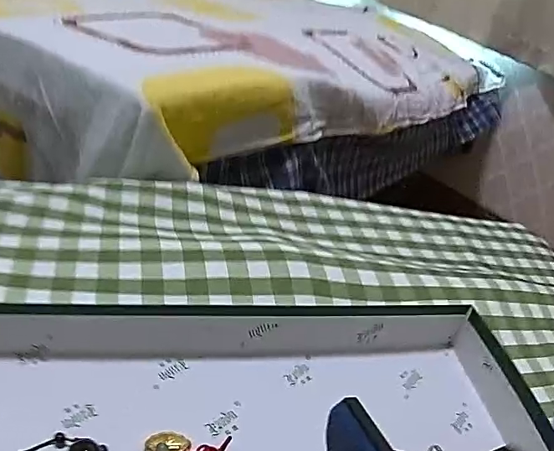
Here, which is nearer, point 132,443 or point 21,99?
point 132,443

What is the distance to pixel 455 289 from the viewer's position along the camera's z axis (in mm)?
400

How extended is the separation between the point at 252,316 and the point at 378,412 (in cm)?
9.3

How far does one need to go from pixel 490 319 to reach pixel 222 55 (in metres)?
0.431

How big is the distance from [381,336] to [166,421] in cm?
14.7

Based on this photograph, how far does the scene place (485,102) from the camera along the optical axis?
140.1 cm

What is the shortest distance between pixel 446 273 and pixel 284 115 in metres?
0.277

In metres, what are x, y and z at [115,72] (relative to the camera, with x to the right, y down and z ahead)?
(-0.153, -0.153, 0.475)

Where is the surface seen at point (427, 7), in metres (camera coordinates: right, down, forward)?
(0.521, -0.709, 1.548)

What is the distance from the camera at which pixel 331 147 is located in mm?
752

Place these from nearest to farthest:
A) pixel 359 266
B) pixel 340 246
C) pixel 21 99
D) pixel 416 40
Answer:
pixel 359 266
pixel 340 246
pixel 21 99
pixel 416 40

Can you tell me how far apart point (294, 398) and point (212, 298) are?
0.290 ft

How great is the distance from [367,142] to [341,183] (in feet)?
0.271

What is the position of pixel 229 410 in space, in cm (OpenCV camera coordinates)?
(-2.2, 9.5, 25.6)

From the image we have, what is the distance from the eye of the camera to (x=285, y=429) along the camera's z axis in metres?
0.254

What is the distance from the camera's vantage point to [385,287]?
37.7 centimetres

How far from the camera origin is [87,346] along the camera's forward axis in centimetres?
25.6

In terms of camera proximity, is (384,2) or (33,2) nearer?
(33,2)

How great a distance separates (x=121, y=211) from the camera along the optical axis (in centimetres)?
40.8

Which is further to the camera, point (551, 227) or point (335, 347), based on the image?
point (551, 227)

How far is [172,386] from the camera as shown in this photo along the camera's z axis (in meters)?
0.259

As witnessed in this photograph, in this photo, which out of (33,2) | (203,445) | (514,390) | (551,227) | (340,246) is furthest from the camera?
(551,227)

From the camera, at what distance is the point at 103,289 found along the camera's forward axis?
31.0cm
